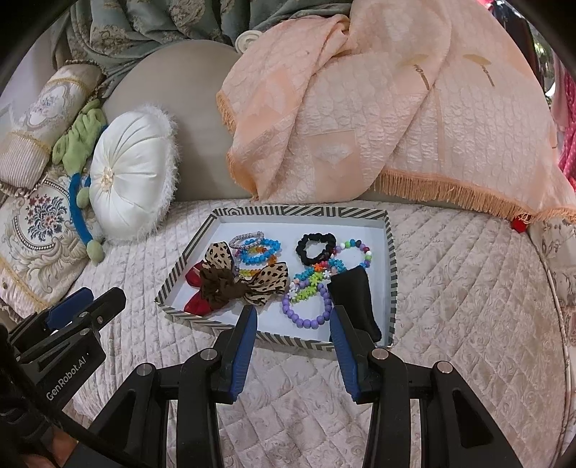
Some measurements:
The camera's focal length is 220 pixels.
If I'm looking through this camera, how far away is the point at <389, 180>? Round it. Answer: 36 centimeters.
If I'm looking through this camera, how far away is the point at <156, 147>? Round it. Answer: 41 centimeters.
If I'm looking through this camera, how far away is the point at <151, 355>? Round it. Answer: 26 centimeters.
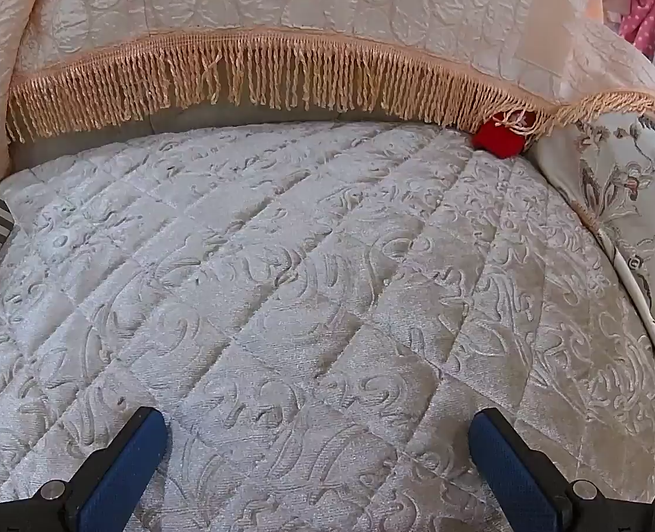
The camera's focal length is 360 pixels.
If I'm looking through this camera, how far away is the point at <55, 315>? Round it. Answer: 12 centimeters.
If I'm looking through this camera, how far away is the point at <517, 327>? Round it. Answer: 14 centimeters.
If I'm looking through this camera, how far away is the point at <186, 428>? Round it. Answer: 10 centimeters.
